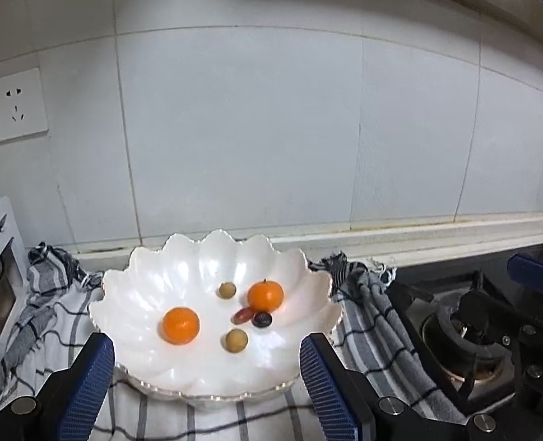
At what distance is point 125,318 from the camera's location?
36.9cm

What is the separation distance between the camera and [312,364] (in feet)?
0.354

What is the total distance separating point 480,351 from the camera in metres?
0.327

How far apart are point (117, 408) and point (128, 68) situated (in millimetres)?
402

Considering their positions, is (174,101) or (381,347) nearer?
(381,347)

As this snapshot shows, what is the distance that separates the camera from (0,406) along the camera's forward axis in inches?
9.93

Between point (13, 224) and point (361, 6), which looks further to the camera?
point (361, 6)

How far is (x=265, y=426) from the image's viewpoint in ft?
0.972

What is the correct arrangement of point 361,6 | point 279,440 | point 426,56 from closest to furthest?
point 279,440
point 361,6
point 426,56

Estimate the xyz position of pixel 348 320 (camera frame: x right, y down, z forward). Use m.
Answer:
(0.101, 0.124, 0.418)

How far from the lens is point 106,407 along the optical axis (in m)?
0.289

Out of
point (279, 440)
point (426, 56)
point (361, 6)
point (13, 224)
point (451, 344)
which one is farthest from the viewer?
point (426, 56)

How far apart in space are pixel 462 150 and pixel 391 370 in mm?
426

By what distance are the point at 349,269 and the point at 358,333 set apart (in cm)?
10.3

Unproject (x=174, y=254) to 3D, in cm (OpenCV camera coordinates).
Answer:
(-13.5, 4.7, 46.6)

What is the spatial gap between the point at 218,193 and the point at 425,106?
367 millimetres

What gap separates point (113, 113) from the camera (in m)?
0.399

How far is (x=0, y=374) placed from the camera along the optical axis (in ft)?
0.882

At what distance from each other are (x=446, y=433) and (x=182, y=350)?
1.139ft

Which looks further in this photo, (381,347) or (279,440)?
(381,347)

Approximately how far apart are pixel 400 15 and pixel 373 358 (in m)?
0.476

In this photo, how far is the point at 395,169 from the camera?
546 mm

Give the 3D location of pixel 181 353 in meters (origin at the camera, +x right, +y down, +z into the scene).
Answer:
(-0.099, 0.153, 0.363)
